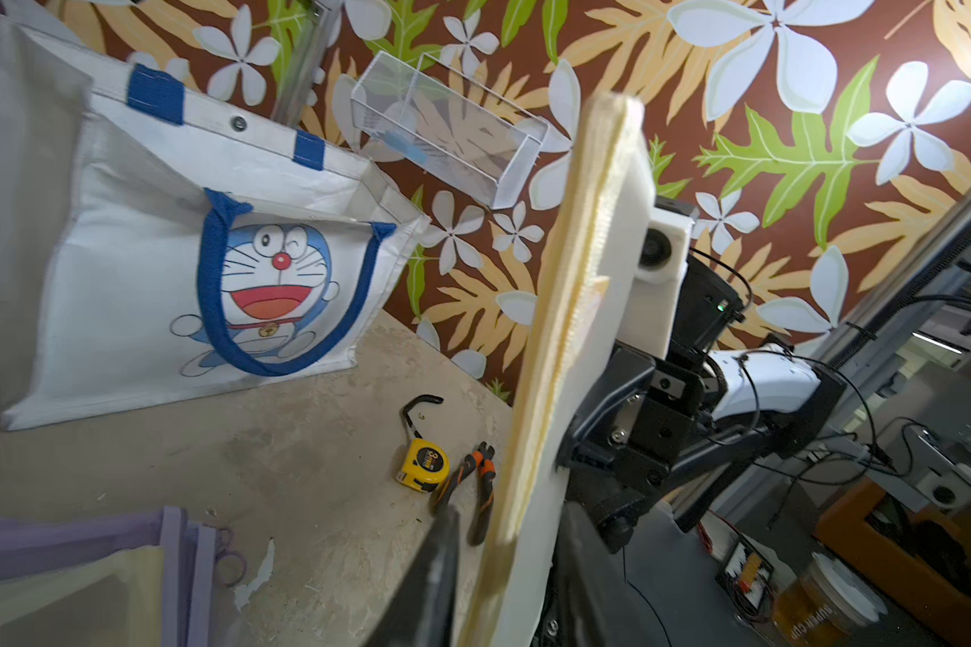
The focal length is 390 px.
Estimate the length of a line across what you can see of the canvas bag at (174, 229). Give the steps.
Physical size ≈ 28.4 cm
Edge pixels: (111, 411), (219, 102)
Size in the image = √((219 - 111)² + (411 - 102)²) = 327 px
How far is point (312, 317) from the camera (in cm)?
43.5
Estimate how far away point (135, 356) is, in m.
0.323
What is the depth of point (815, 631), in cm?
58.7
